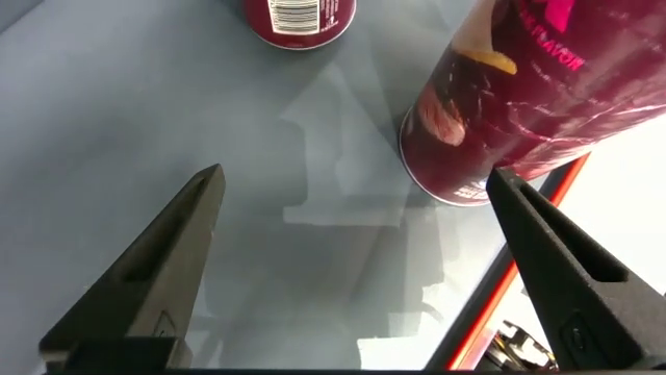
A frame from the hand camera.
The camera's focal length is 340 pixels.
camera to the spot at x=208, y=142 distance pls
In millimetres, please. Number only.
Answer: 177
camera to the spot at x=453, y=229 distance pls
In millimetres, please. Number only.
Answer: 169
camera to the spot at x=419, y=202 distance pls
In millimetres, please. Number only.
Answer: 171
camera to the spot at x=54, y=147 distance pls
In millimetres, please. Number only.
Answer: 175
camera to the spot at x=648, y=56 distance pls
In millimetres, please. Number only.
Answer: 68
